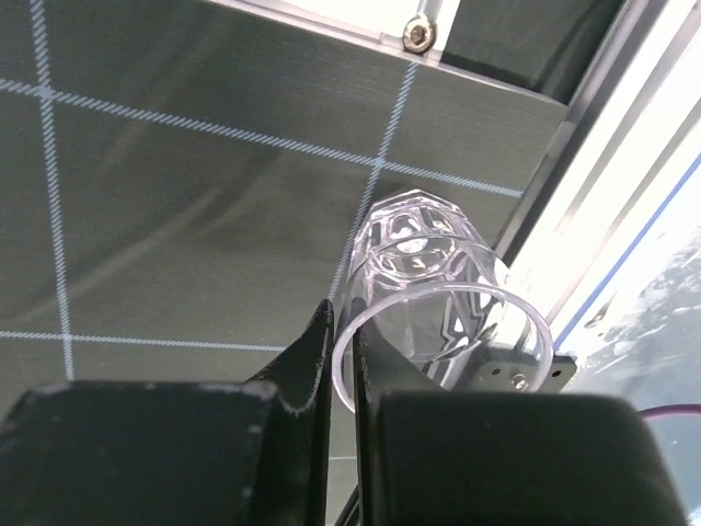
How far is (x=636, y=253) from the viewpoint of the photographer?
22.0 centimetres

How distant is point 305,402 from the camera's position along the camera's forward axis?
2.78 inches

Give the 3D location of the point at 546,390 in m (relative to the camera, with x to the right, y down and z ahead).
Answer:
(0.122, 0.080, 0.268)

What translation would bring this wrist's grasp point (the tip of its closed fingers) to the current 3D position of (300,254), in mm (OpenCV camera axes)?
(-19, -21, 33)

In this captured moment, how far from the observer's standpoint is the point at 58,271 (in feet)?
0.537

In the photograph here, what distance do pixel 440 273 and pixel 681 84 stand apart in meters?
0.136

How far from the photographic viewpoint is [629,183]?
0.193m

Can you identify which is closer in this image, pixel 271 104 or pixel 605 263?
pixel 271 104

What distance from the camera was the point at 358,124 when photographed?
15.5 cm

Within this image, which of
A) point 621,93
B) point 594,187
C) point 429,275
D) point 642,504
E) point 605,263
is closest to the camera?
point 642,504

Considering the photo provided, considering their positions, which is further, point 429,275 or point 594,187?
point 594,187

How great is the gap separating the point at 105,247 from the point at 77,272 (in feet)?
0.055

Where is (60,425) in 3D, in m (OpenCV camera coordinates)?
(-0.022, 0.012, 0.032)

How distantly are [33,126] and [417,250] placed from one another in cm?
12.7

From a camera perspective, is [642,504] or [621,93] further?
[621,93]

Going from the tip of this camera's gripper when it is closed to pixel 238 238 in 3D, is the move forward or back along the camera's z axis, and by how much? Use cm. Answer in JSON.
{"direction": "forward", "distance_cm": 2.2}

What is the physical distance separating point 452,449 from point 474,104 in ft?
0.497

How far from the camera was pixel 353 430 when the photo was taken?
0.889 feet

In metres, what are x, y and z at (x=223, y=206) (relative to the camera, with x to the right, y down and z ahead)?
(-0.049, -0.021, 0.162)

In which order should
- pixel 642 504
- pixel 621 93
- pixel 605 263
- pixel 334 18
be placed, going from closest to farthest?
pixel 642 504 → pixel 334 18 → pixel 621 93 → pixel 605 263

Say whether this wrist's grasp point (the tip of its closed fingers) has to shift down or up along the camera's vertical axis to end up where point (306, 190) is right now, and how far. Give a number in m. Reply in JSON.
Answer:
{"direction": "up", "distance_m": 0.046}

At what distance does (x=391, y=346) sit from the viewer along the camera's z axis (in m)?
0.106

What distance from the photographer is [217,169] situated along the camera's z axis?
0.153 m

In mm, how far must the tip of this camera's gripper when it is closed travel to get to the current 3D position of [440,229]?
45

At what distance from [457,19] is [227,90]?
0.283ft

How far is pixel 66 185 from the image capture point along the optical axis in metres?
0.146
